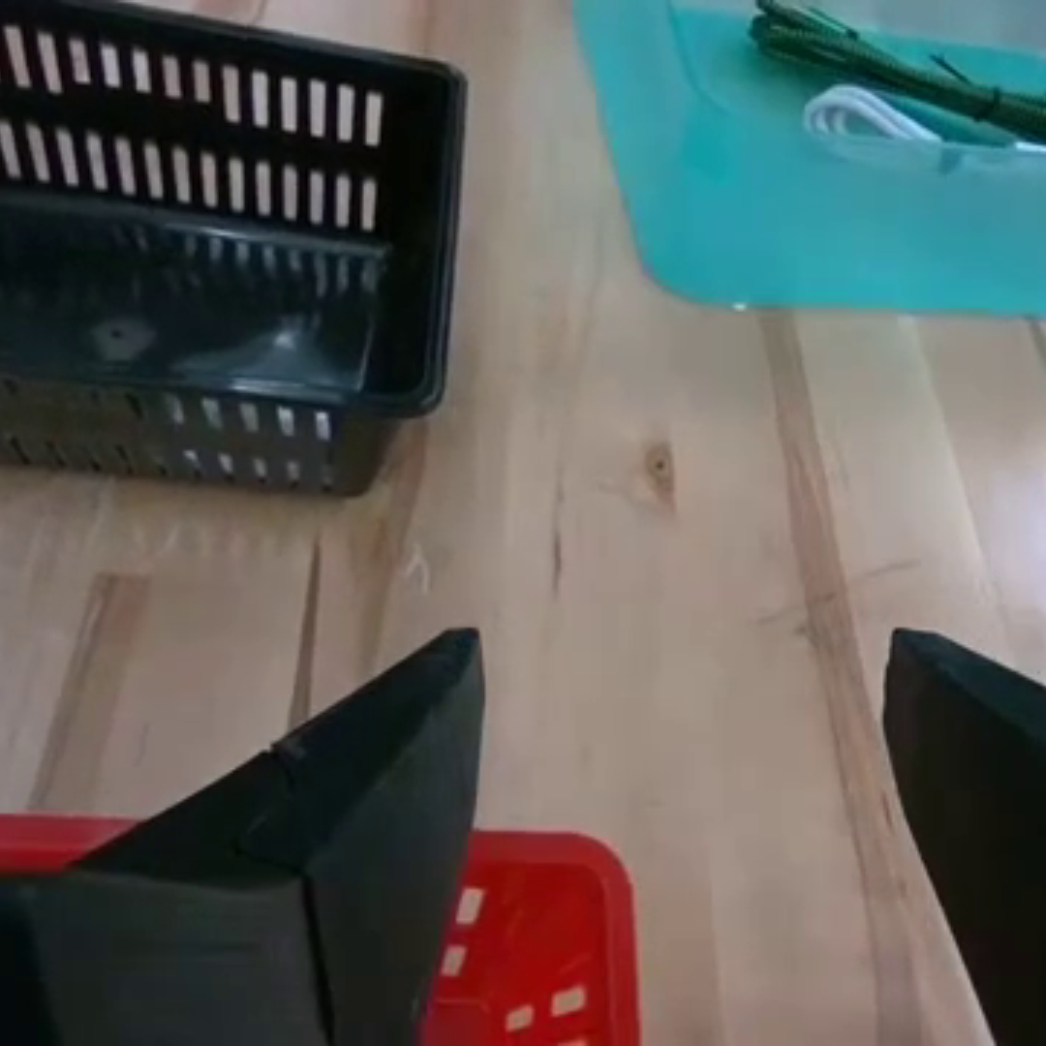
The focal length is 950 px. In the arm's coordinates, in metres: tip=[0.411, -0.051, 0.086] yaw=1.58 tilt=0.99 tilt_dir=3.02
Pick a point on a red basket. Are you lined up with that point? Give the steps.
Red basket: pixel (538, 974)
Where the gripper would land if lowered straight down: (567, 894)
Error right in the image ≈ -0.008 m
Error up in the image ≈ -0.020 m
Image right, in the arm's axes = (cos(yaw), sin(yaw)) = (cos(1.58), sin(1.58)) = (-0.009, 1.000)
Image up, in the arm's axes = (-sin(yaw), cos(yaw)) = (-1.000, -0.009)
Move = error right × image right + error up × image up = -0.008 × (-0.009, 1.000) + (-0.020) × (-1.000, -0.009) = (0.020, -0.008) m
New position = tip + move = (0.411, -0.051) + (0.020, -0.008) = (0.431, -0.059) m
Distance to move = √(0.020² + (-0.008)²) = 0.022 m
Lined up (within 0.02 m)? 0.022 ≥ 0.02, so no
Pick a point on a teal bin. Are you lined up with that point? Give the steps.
Teal bin: pixel (788, 216)
Where the gripper would land if lowered straight down: (567, 894)
Error right in the image ≈ 0.052 m
Error up in the image ≈ 0.176 m
Image right, in the arm's axes = (cos(yaw), sin(yaw)) = (cos(1.58), sin(1.58)) = (-0.009, 1.000)
Image up, in the arm's axes = (-sin(yaw), cos(yaw)) = (-1.000, -0.009)
Move = error right × image right + error up × image up = 0.052 × (-0.009, 1.000) + 0.176 × (-1.000, -0.009) = (-0.176, 0.050) m
New position = tip + move = (0.411, -0.051) + (-0.176, 0.050) = (0.235, -0.001) m
Distance to move = √((-0.176)² + 0.050²) = 0.183 m
Lined up (within 0.02 m)? 0.183 ≥ 0.02, so no
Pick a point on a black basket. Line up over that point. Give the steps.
Black basket: pixel (74, 242)
Where the gripper would land if lowered straight down: (567, 894)
Error right in the image ≈ -0.137 m
Error up in the image ≈ 0.153 m
Image right, in the arm's axes = (cos(yaw), sin(yaw)) = (cos(1.58), sin(1.58)) = (-0.009, 1.000)
Image up, in the arm's axes = (-sin(yaw), cos(yaw)) = (-1.000, -0.009)
Move = error right × image right + error up × image up = -0.137 × (-0.009, 1.000) + 0.153 × (-1.000, -0.009) = (-0.152, -0.138) m
New position = tip + move = (0.411, -0.051) + (-0.152, -0.138) = (0.259, -0.189) m
Distance to move = √((-0.152)² + (-0.138)²) = 0.205 m
Lined up to begin with (within 0.02 m)? 0.205 ≥ 0.02, so no
